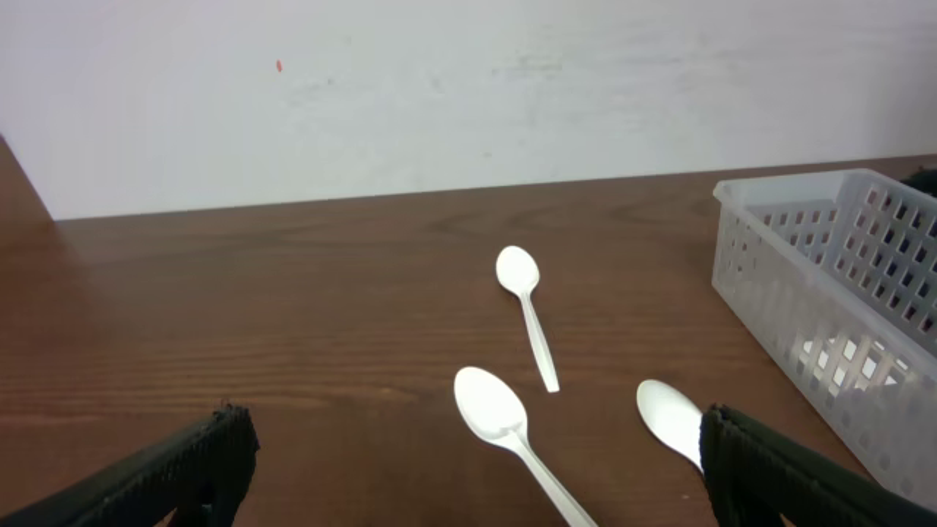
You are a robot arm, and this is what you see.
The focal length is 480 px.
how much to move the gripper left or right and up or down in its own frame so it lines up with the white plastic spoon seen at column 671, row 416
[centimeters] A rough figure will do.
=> Right by 12 centimeters; down by 14 centimeters.
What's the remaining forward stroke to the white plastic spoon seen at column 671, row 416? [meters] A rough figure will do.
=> Roughly 0.15 meters.
